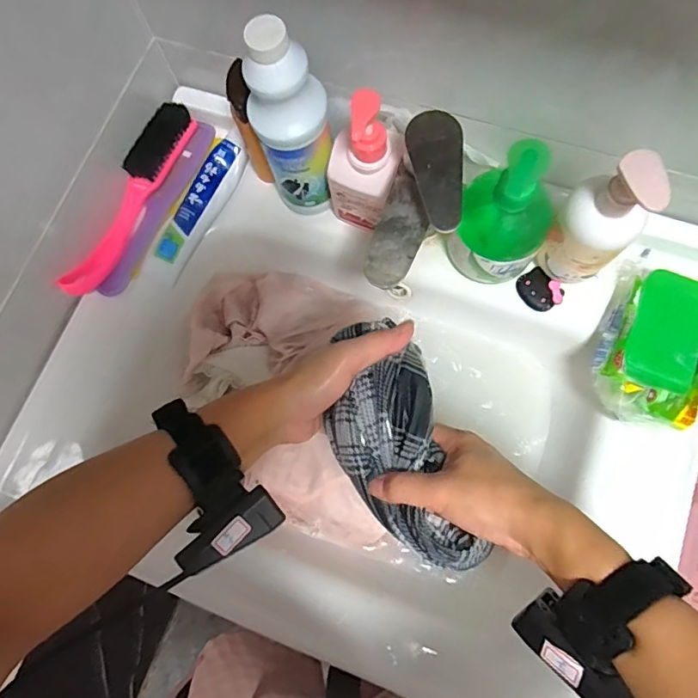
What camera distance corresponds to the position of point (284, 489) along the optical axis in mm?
487

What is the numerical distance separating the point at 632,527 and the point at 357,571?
0.24m

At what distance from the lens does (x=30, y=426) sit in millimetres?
491

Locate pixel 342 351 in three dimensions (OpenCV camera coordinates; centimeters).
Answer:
(-0.5, 0.2, 35.6)

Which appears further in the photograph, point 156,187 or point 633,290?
point 156,187

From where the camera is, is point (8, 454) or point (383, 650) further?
point (8, 454)

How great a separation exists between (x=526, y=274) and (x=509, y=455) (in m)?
0.18

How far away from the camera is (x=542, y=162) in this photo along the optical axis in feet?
1.18

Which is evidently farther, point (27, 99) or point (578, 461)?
point (578, 461)

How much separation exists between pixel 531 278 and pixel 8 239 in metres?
0.47

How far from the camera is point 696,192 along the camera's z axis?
1.578ft

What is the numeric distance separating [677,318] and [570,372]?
103mm

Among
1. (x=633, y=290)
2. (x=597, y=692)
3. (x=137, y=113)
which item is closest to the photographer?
(x=597, y=692)

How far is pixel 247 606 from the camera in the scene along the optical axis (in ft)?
1.35

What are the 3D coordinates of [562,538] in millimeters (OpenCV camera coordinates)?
(118, 105, 281)

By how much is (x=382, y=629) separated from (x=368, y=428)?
0.18m

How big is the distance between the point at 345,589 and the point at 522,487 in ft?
0.65

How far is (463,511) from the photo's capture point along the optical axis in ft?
1.03

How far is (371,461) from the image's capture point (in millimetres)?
358

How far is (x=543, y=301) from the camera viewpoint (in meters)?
0.49

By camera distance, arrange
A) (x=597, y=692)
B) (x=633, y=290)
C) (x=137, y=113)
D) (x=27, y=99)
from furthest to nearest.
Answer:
(x=137, y=113)
(x=633, y=290)
(x=27, y=99)
(x=597, y=692)

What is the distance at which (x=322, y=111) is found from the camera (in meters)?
0.41

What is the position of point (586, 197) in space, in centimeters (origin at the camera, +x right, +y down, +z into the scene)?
(18.6, -11.8, 39.7)
